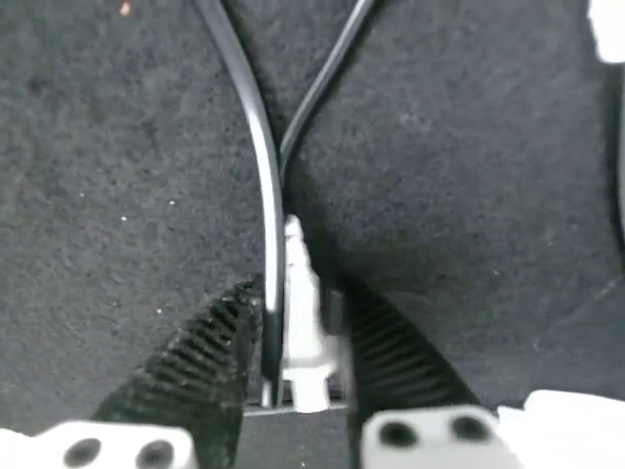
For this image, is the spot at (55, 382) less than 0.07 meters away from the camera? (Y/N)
N
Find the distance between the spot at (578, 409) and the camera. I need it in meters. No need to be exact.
0.13 meters
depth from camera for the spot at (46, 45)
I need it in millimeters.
95 millimeters
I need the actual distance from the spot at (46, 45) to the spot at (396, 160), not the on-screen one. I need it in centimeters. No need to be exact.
8 centimeters
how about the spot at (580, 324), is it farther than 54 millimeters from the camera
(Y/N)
Y
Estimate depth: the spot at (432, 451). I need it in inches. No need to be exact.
3 inches
